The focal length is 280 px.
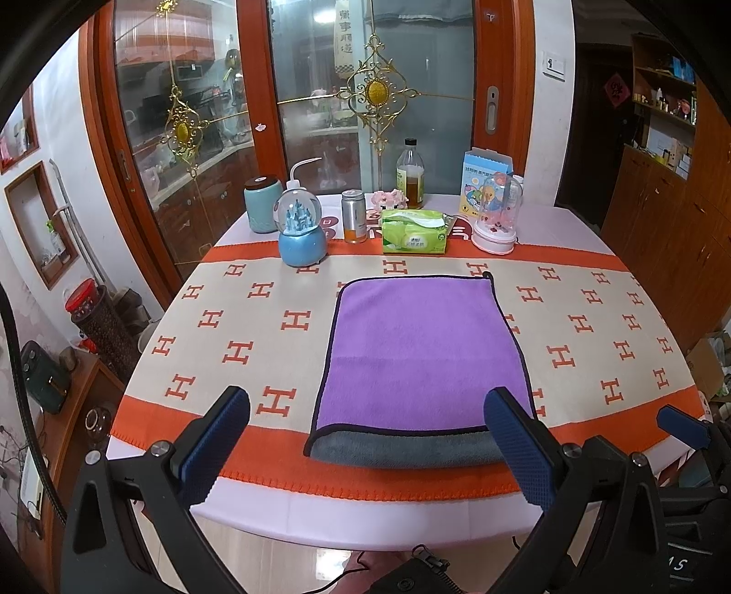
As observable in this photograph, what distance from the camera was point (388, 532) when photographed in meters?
0.23

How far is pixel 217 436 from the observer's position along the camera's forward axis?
8.1cm

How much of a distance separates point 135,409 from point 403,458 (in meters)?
0.43

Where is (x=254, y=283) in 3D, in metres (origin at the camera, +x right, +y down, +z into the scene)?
(-0.223, -0.054, 0.544)

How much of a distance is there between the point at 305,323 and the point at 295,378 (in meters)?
0.11

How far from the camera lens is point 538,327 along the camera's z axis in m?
0.42

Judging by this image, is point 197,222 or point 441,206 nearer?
point 441,206

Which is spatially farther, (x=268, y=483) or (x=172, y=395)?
(x=172, y=395)

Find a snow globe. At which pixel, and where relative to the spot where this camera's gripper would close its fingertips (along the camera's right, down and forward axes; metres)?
(301, 228), offset (-0.124, -0.196, 0.402)

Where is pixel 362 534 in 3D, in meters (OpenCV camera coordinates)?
(-0.001, 0.242, 0.232)

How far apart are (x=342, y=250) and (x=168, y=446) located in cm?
57.1

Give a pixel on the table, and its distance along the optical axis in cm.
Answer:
[365, 511], 25.1 cm

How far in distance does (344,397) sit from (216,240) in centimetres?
104.3

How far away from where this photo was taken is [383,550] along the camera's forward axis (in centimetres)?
22.2

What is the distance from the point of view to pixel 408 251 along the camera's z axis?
578mm

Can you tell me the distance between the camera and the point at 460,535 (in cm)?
22.1

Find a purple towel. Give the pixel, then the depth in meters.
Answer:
[424, 352], 0.399 meters

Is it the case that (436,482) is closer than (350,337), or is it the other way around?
(436,482)

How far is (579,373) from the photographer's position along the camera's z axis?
0.35m

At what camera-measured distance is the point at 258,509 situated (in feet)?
0.82
